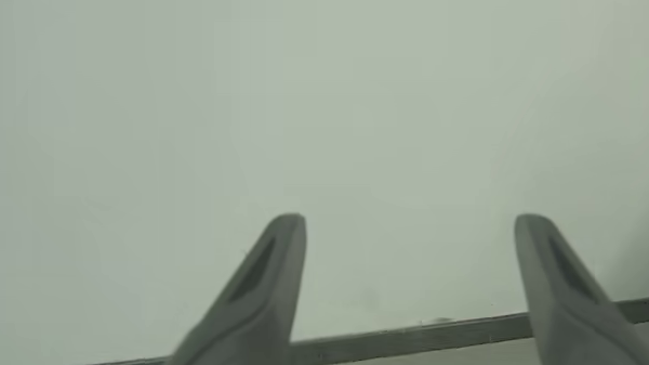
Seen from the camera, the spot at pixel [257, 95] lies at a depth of 0.474 m.
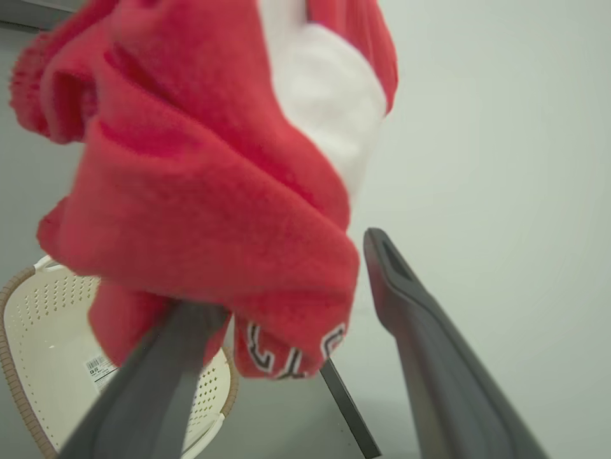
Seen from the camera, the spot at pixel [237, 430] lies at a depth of 0.542 m.
